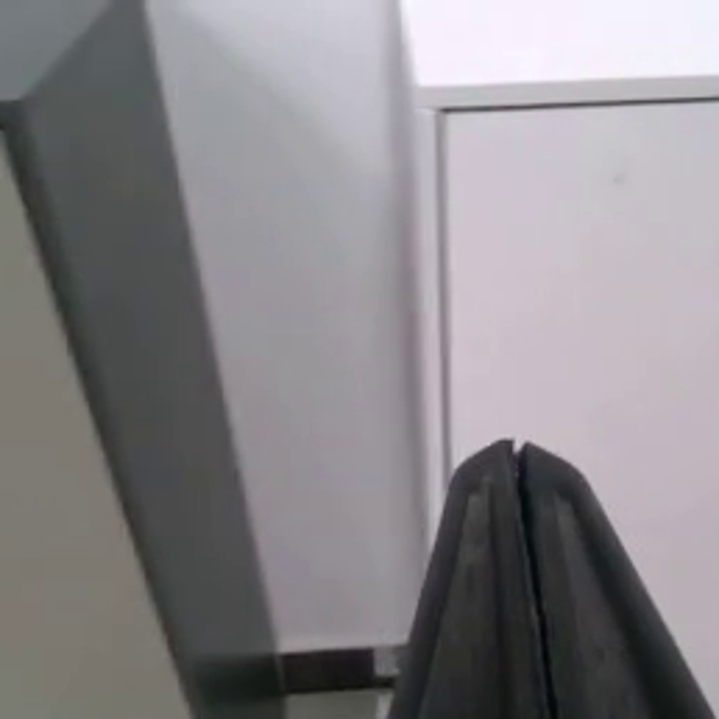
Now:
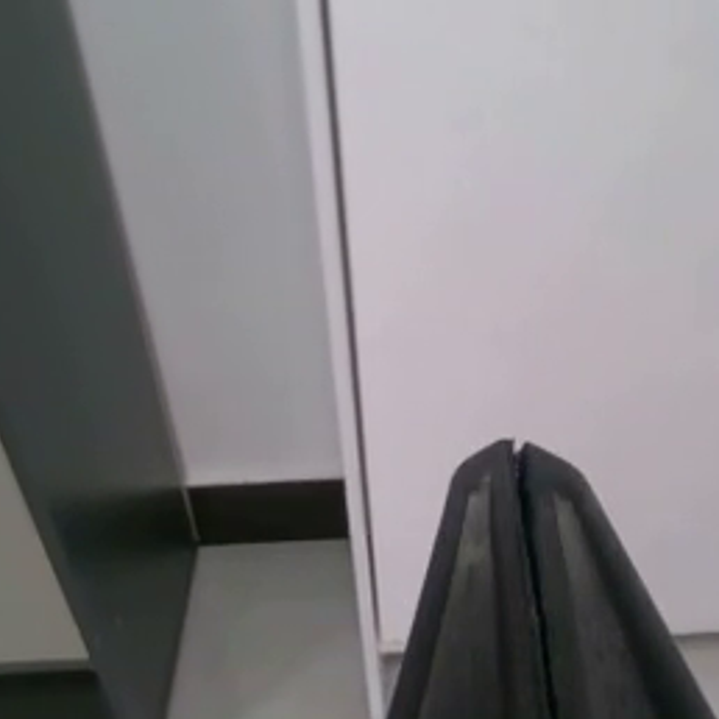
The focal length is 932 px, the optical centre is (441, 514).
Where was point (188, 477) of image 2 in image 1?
[280, 644]
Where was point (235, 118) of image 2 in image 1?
[337, 406]
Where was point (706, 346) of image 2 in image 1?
[710, 643]
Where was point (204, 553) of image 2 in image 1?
[291, 701]
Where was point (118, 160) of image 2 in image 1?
[243, 435]
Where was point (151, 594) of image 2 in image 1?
out of view
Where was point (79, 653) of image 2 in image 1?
out of view
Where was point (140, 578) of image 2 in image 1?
out of view
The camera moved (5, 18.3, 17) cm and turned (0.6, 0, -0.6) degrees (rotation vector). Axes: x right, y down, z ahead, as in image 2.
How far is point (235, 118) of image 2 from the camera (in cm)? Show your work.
In image 1: (337, 406)
Lens distortion: small
Corrected for the turn = (337, 406) rotated by (-0.6, 0, 0.6) degrees = (338, 415)
Parallax in y = 415 - 118 = 297 px
Pixels from centre = 415 - 514 = -99 px
Depth = (focal length × move down - pixels from centre × move ahead) / parallax = (932 × 18.3 - (-99) × 17) / 297 = (17055.6 - (-1683)) / 297 = 18738.6 / 297 = 63.1 cm
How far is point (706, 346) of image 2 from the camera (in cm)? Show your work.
In image 1: (710, 643)
Lens distortion: small
Corrected for the turn = (710, 643) rotated by (-0.6, 0, 0.6) degrees = (709, 656)
Parallax in y = 656 - 346 = 310 px
Pixels from centre = 656 - 514 = 142 px
Depth = (focal length × move down - pixels from centre × move ahead) / parallax = (932 × 18.3 - 142 × 17) / 310 = (17055.6 - 2414) / 310 = 14641.6 / 310 = 47.2 cm
